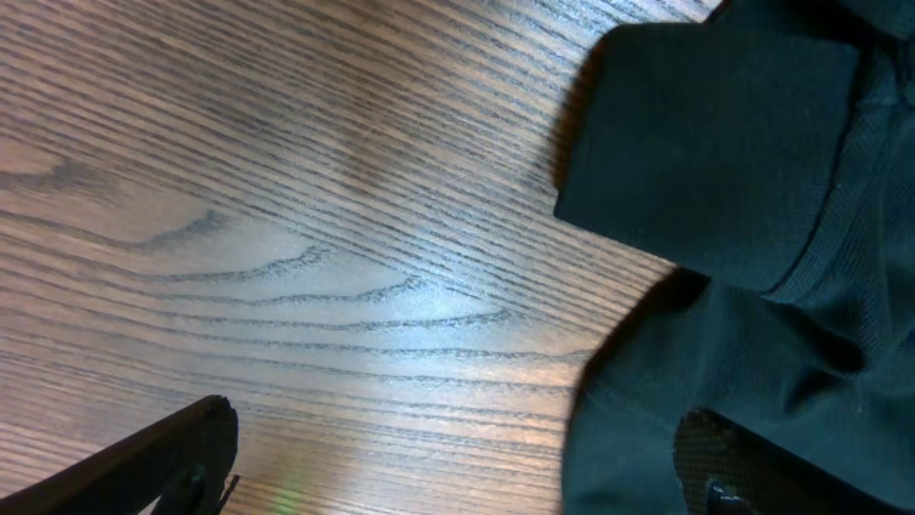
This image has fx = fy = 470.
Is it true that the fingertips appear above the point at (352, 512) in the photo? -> yes
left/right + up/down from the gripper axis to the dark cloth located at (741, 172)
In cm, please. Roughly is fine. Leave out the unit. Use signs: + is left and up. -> [-7, 4]
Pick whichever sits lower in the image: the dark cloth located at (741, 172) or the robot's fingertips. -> the robot's fingertips
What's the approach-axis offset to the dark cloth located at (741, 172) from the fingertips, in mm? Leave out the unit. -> 41
